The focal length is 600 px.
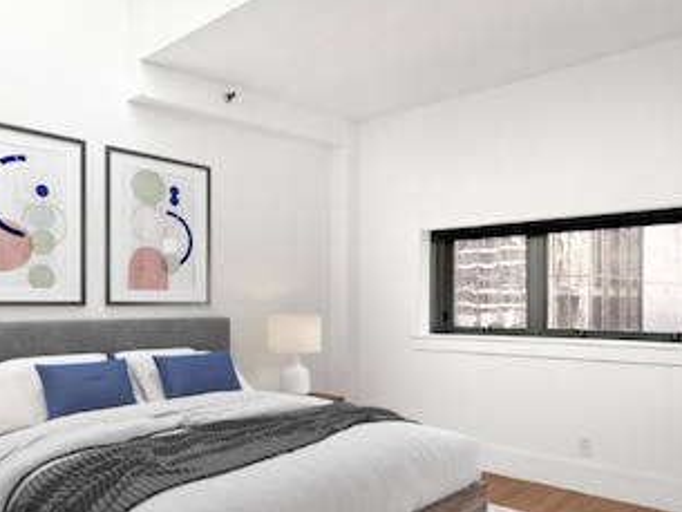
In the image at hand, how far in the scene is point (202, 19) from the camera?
3.40 metres

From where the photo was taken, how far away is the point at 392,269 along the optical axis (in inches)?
187

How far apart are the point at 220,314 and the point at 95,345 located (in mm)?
957

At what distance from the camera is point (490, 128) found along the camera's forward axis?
4.18m

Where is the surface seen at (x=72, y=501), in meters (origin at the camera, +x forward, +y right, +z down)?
(1.84, -0.82, 0.76)

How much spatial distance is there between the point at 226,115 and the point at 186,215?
75 centimetres

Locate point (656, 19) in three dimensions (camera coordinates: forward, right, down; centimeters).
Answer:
(313, 166, -122)

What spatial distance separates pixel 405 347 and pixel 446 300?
486 mm

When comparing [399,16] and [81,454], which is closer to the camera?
[81,454]

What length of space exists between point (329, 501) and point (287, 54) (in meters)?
2.73

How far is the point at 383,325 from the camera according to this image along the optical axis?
4.77 m

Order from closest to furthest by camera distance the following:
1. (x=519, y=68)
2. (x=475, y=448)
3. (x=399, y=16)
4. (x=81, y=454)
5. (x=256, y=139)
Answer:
(x=81, y=454) < (x=475, y=448) < (x=399, y=16) < (x=519, y=68) < (x=256, y=139)

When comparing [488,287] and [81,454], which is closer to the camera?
[81,454]

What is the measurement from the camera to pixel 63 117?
3661 millimetres

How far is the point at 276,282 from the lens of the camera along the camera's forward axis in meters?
4.64

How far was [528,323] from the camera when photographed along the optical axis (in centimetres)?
408

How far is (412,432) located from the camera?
2.49 m

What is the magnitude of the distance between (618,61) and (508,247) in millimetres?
1389

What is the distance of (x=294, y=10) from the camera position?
10.5 ft

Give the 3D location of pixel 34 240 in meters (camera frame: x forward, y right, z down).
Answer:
(3.47, -1.67, -0.07)

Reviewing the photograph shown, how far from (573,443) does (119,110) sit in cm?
351

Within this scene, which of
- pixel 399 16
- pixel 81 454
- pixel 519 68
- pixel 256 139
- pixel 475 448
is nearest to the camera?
pixel 81 454

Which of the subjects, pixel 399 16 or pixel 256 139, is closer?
pixel 399 16
